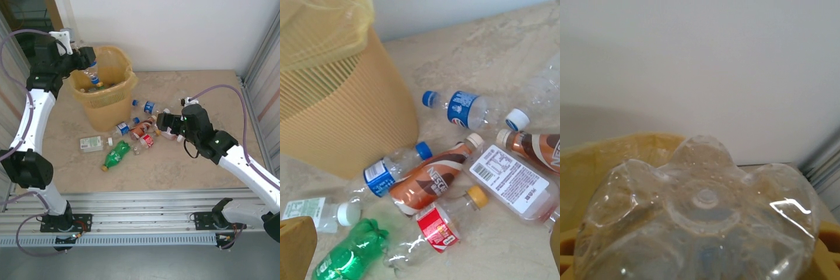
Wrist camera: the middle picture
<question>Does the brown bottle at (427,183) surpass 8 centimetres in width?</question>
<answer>no</answer>
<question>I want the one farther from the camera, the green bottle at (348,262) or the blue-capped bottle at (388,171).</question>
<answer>Comparing how far the green bottle at (348,262) and the blue-capped bottle at (388,171) are from the camera, the farther is the blue-capped bottle.</answer>
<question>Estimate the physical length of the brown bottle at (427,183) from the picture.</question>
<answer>The longest side of the brown bottle at (427,183) is approximately 15.6 centimetres.</answer>
